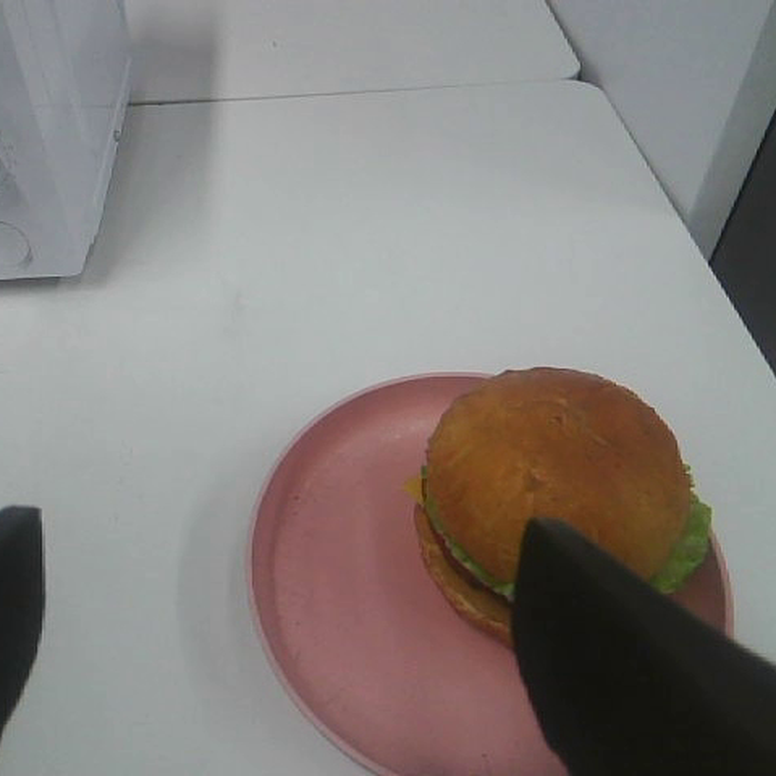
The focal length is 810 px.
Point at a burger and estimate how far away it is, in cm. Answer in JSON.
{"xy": [555, 493], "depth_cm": 30.1}
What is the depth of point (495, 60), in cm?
72.0
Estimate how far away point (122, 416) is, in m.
0.462
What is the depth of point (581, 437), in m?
0.308
